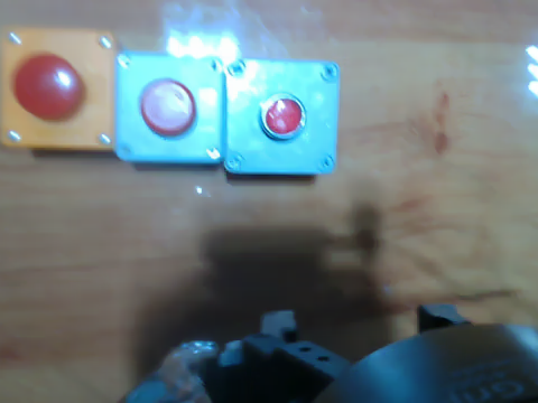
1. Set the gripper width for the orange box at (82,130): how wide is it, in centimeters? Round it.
7cm
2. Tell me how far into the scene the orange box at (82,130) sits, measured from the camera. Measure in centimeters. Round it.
34cm
